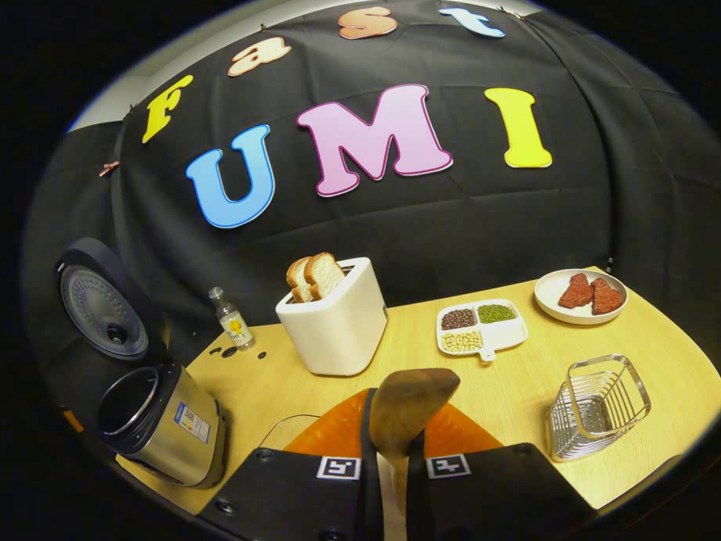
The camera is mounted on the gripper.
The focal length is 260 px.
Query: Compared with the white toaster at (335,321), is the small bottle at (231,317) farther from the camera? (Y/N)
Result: Y
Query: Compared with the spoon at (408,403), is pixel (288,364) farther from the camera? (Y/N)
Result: Y
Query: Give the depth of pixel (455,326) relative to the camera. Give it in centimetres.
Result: 42.8 centimetres
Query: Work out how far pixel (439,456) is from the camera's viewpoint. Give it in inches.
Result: 2.4 inches
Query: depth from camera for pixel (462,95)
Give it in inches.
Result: 19.8 inches
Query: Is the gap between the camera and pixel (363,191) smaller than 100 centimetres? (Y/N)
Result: Y
